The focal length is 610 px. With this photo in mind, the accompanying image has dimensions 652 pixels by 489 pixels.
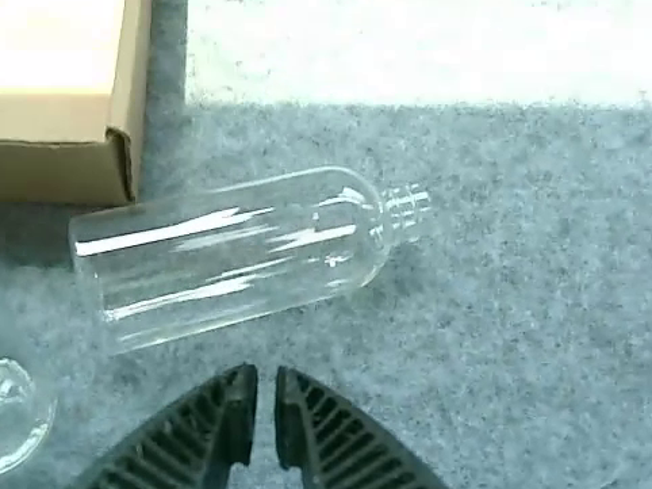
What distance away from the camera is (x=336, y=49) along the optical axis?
25.9 centimetres

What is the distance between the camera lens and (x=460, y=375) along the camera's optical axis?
0.675 ft

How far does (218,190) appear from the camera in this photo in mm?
221

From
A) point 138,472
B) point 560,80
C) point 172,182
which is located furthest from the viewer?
point 560,80

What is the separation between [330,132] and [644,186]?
0.129 m

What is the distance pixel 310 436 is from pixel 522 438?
12.1 centimetres

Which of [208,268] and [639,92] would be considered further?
[639,92]

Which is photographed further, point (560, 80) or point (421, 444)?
point (560, 80)

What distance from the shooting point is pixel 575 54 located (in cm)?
27.9

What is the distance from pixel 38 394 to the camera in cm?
18.2

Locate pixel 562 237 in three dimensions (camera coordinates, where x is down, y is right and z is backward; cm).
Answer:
(-0.2, 8.9, -23.6)

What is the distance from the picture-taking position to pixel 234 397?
4.43 inches

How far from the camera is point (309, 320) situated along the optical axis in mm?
206

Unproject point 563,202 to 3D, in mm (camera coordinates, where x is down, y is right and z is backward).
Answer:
(-16, 92, -243)

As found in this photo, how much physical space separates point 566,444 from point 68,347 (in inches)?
6.45

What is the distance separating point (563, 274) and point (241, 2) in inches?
6.73

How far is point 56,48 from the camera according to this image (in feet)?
0.769

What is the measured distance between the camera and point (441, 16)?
277 mm

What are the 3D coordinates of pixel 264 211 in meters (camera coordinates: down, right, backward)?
(-0.012, -0.022, -0.220)

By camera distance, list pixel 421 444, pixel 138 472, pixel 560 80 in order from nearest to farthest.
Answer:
pixel 138 472 < pixel 421 444 < pixel 560 80

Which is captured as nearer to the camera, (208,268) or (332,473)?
(332,473)

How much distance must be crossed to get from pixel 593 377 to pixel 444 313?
0.055 m

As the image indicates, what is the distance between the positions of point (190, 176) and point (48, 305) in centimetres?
6.6
